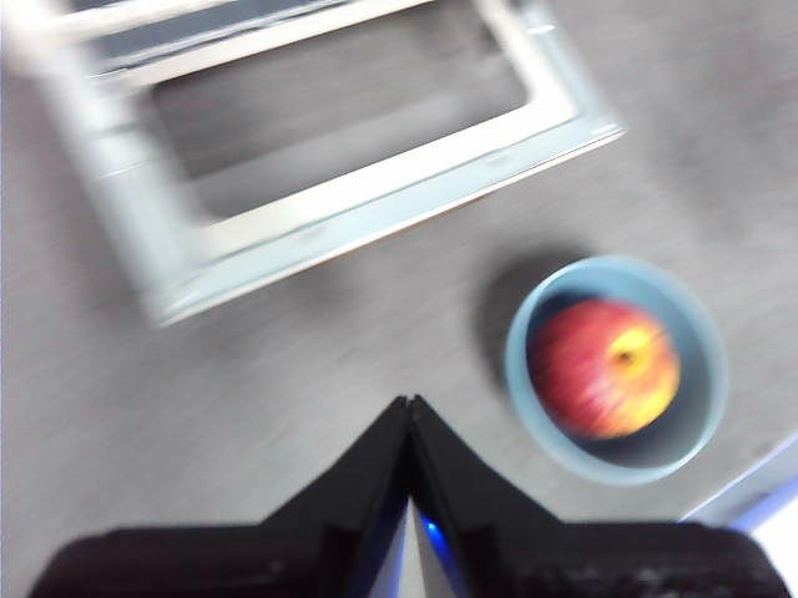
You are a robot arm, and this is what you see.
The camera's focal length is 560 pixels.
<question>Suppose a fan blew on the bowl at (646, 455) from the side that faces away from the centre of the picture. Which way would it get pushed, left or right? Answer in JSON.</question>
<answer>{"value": "left"}</answer>
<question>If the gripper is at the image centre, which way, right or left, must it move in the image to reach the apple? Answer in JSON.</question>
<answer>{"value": "right"}</answer>
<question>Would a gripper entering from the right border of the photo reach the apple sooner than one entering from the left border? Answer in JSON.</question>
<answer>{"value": "yes"}</answer>
